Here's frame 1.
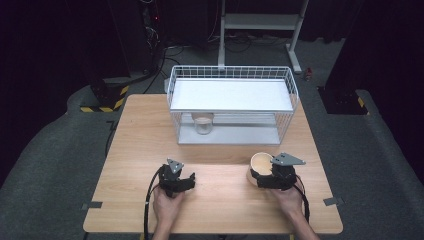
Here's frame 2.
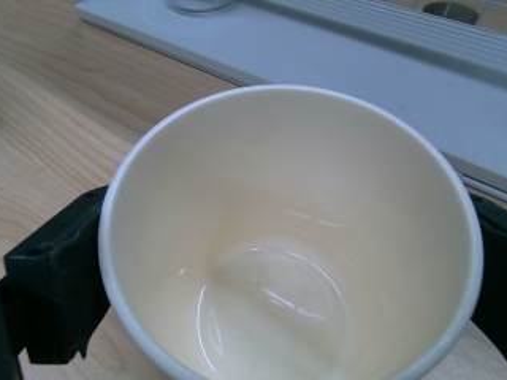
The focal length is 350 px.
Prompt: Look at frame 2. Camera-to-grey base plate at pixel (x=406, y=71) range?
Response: roughly 9.3 inches

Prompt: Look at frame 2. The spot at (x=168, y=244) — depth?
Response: roughly 3.8 inches

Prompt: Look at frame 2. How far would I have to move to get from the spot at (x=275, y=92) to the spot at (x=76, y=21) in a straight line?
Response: roughly 12.3 inches

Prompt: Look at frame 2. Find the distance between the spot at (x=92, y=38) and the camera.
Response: roughly 11.8 inches

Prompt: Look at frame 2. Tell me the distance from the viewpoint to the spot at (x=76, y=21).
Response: roughly 12.6 inches

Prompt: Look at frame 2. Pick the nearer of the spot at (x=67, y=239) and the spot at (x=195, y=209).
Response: the spot at (x=67, y=239)

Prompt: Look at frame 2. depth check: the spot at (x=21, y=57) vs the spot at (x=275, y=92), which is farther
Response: the spot at (x=21, y=57)

